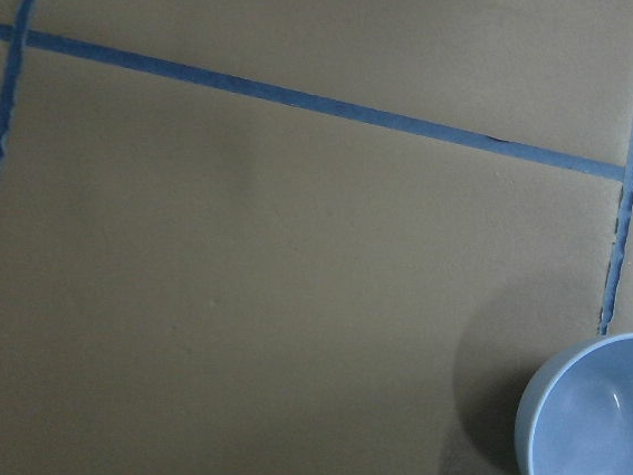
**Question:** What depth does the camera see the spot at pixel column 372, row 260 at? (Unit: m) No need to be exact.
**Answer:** 0.33 m.

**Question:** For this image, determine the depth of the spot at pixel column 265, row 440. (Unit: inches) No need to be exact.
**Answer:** 13 in.

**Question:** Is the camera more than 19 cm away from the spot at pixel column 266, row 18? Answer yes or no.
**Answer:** Yes.

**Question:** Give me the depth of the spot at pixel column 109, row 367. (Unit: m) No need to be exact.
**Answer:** 0.32 m.

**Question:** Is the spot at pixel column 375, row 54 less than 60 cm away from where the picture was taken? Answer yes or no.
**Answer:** Yes.

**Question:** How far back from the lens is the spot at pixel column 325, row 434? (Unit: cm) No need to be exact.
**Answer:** 33 cm.

